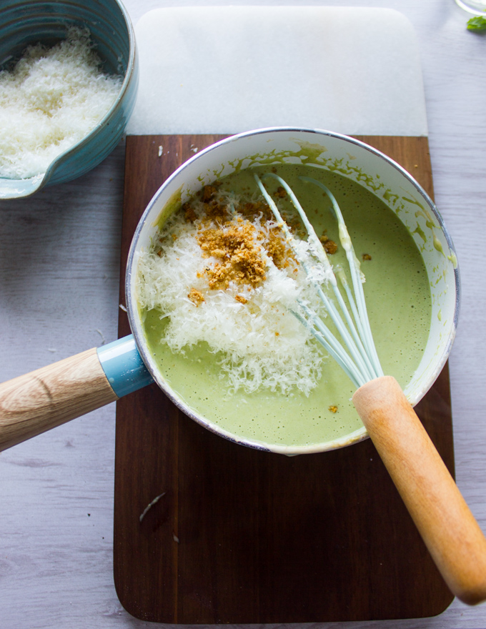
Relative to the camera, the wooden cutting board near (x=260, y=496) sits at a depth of 347 mm.
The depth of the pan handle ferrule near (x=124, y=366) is 298 mm.
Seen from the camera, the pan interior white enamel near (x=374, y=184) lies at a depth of 352 mm.
